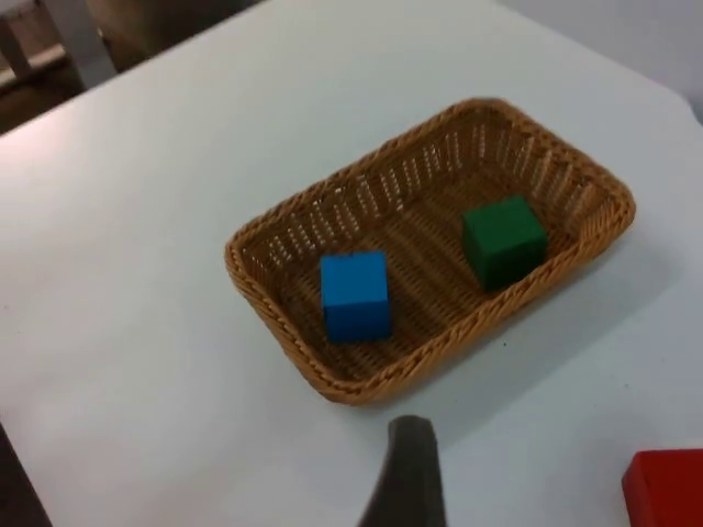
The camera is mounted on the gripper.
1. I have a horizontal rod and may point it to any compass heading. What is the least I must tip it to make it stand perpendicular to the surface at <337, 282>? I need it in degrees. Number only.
90
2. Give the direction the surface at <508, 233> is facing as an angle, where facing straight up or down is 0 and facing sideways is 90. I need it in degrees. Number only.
2
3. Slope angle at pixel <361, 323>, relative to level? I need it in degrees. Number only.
90
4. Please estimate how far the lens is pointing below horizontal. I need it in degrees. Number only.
50
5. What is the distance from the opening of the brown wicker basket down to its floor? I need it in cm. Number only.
5.8
